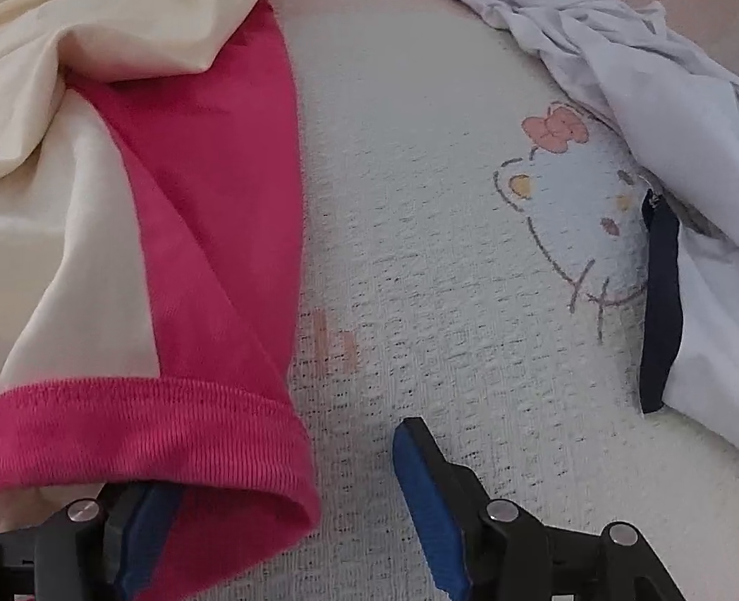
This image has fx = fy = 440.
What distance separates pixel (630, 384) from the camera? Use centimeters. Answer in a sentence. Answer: The camera is 14.1 cm from pixel (630, 384).
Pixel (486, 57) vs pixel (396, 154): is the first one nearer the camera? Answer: No
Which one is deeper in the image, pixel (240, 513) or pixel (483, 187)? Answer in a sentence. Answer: Pixel (483, 187) is farther.
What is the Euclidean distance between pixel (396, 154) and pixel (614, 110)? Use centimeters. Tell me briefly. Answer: Roughly 13.0 cm.
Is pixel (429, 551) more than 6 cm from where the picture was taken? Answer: Yes
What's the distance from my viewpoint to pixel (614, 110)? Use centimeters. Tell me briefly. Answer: Depth: 19.1 cm.
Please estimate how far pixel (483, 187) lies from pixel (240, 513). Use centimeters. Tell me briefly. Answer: roughly 15.1 cm
